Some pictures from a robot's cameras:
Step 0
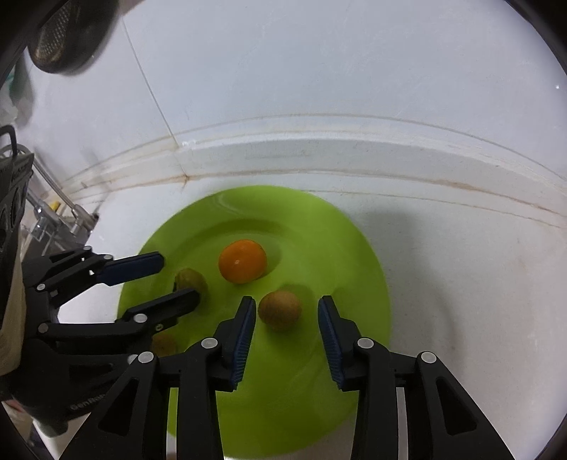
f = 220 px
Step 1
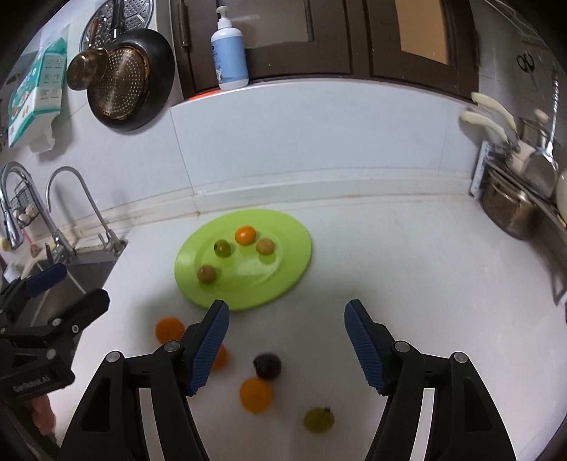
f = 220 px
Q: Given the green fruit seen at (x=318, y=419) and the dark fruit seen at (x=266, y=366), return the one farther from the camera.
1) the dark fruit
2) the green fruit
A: 1
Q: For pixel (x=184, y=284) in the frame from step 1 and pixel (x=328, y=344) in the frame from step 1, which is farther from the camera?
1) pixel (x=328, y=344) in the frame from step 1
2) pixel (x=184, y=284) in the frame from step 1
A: 2
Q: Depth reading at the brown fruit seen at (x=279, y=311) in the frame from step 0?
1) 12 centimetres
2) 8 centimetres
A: 1
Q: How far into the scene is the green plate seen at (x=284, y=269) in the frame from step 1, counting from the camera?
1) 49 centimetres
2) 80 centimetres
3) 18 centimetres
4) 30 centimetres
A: 4
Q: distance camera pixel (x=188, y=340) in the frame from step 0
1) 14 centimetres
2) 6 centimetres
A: 1
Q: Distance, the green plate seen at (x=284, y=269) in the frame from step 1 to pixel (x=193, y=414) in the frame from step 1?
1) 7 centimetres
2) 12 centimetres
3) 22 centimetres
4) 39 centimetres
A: 3
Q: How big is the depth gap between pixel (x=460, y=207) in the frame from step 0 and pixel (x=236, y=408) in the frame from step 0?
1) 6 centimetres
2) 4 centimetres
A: 1
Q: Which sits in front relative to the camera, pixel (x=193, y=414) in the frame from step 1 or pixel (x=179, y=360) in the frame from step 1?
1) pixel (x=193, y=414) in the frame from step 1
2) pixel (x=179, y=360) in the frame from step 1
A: 2
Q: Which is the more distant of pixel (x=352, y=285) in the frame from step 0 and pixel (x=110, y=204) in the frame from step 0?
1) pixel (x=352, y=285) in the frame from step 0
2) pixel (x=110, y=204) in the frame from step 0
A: 2
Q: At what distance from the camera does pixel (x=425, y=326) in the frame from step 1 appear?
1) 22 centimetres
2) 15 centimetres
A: 1
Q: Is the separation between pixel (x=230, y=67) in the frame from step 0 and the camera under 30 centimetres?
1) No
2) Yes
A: 2
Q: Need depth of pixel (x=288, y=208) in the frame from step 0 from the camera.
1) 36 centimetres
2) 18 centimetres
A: 2
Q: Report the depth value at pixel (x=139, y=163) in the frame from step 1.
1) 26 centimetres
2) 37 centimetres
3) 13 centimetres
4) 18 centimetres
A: 2
